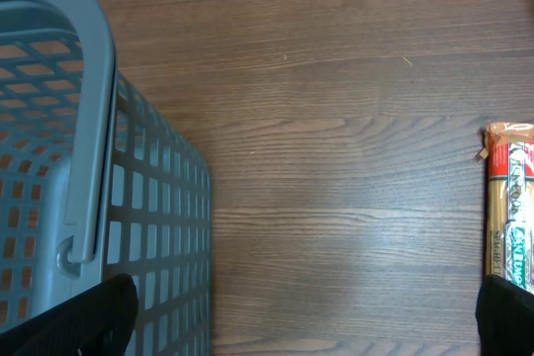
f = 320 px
fingertips to the grey slatted basket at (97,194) ... 12.1 cm
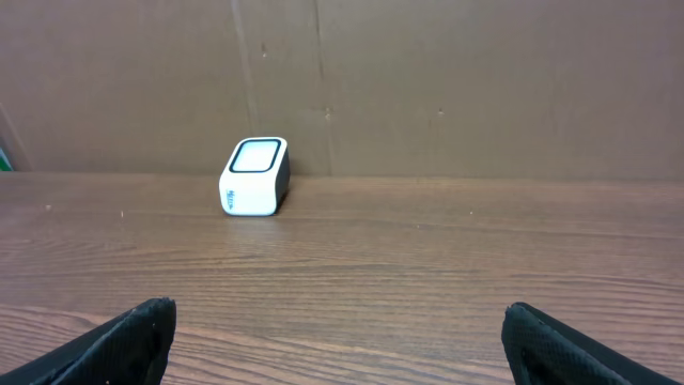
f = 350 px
fingertips to the white barcode scanner ... 45.0 cm
